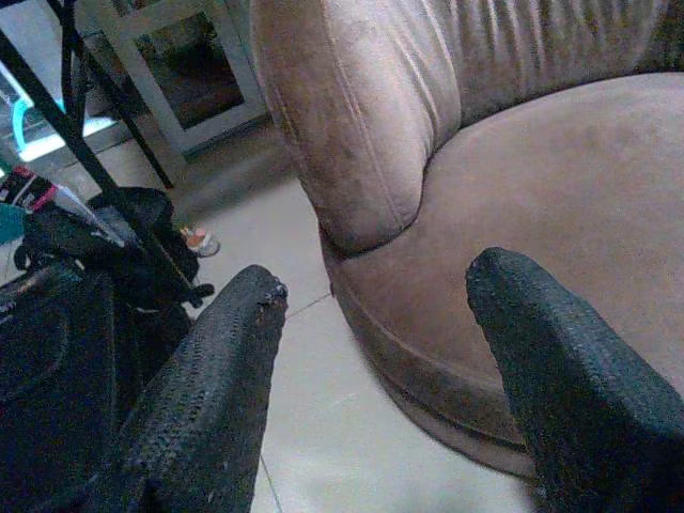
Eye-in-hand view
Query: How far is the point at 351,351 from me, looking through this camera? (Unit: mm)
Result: 885
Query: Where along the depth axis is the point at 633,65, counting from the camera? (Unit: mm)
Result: 662
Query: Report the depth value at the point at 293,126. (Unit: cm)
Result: 44.2
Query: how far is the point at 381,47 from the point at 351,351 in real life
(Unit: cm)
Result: 58.7
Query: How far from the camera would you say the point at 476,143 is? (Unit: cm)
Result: 63.6
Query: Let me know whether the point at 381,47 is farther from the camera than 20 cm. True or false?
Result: true
